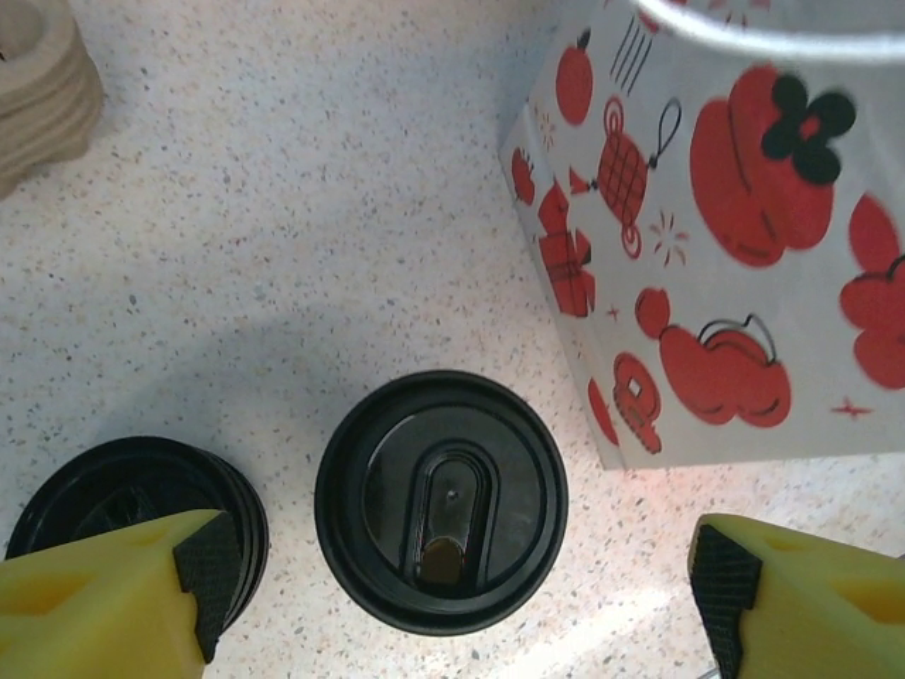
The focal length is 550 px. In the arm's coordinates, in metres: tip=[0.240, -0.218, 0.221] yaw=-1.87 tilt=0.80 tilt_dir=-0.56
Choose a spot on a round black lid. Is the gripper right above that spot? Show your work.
Round black lid: at (441, 498)
Where the gripper would land: (391, 524)
Gap right in the image ~ 0.017 m
Gap up in the image ~ 0.008 m
Image right, in the arm's axes = (cos(yaw), sin(yaw)) = (cos(-1.87), sin(-1.87)) = (-0.295, -0.956)
Image up, in the arm's axes = (-sin(yaw), cos(yaw)) = (0.956, -0.295)
Move = gap right * image right + gap up * image up = 0.017 * (-0.295, -0.956) + 0.008 * (0.956, -0.295) = (0.003, -0.019) m
New position = tip + move = (0.240, -0.218) + (0.003, -0.019) = (0.243, -0.237) m
Distance to move = sqrt(0.003**2 + (-0.019)**2) = 0.019 m
Lined up (within 0.02 m)? 0.019 < 0.02, so yes
